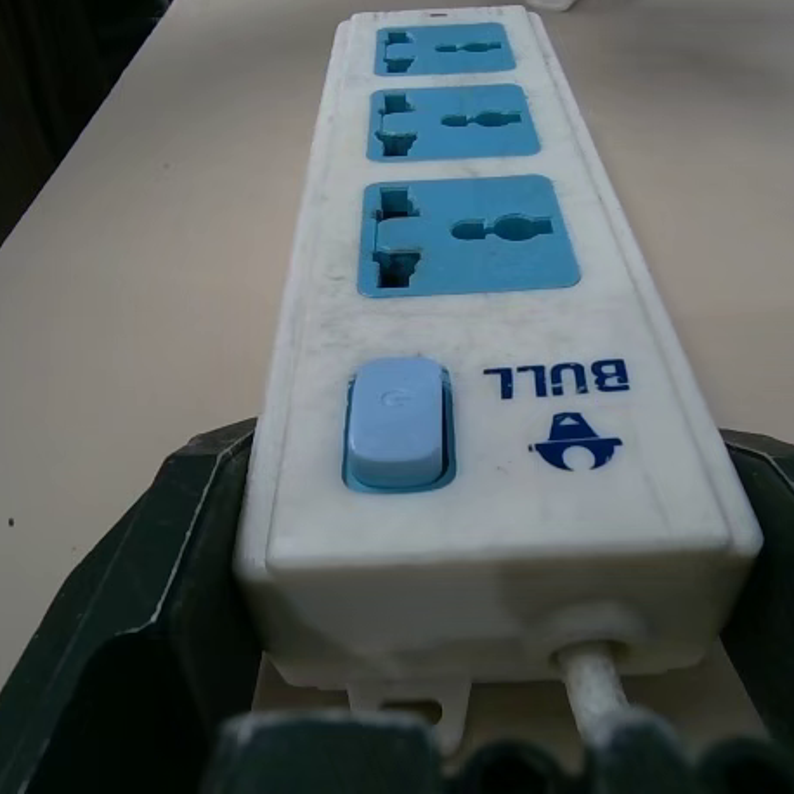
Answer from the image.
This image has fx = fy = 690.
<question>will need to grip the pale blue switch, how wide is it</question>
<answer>1.0 centimeters.</answer>
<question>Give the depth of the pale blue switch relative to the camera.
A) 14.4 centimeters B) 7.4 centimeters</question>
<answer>B)</answer>
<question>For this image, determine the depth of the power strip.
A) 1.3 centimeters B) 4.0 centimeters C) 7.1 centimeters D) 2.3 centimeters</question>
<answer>C)</answer>
